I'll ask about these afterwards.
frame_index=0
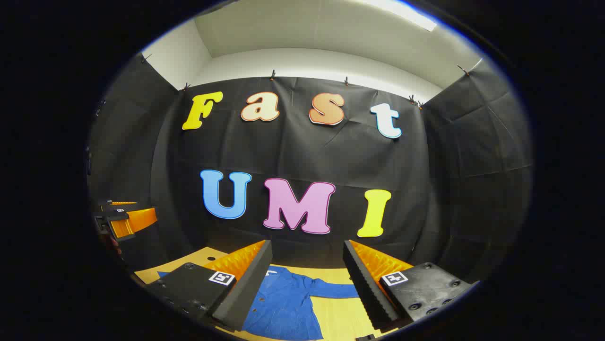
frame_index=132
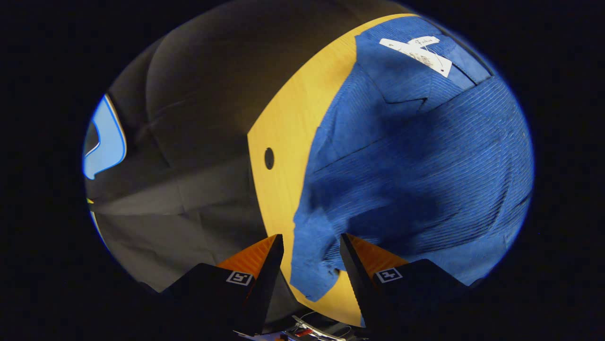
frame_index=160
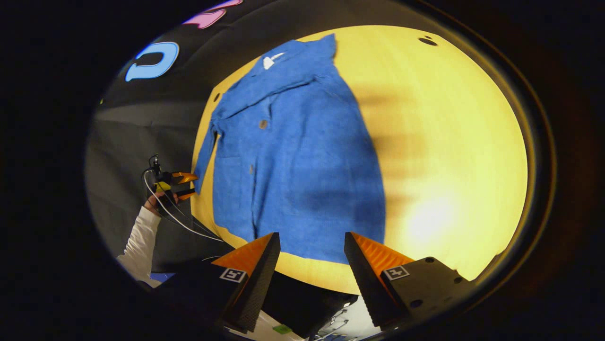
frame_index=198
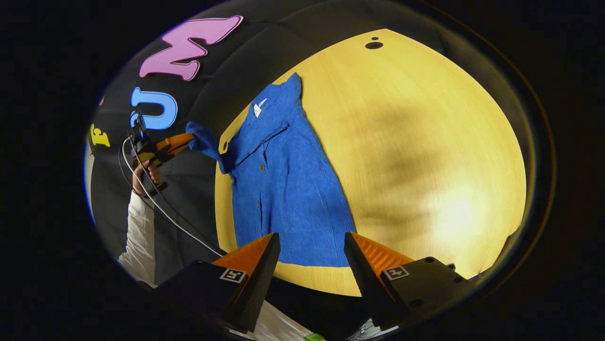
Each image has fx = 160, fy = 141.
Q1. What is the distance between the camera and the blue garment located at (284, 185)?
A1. 13.4 in

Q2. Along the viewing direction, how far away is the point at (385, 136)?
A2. 8.4 in

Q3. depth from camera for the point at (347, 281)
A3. 8.0 in

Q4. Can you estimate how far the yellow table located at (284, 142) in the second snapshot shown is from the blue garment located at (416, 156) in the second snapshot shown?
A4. 9.8 in

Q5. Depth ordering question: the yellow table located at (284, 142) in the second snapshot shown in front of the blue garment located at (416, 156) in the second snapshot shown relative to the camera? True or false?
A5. False

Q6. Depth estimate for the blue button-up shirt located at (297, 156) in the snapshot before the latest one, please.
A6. 9.9 in

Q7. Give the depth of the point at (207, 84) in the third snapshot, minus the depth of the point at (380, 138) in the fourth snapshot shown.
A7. 12.8 in

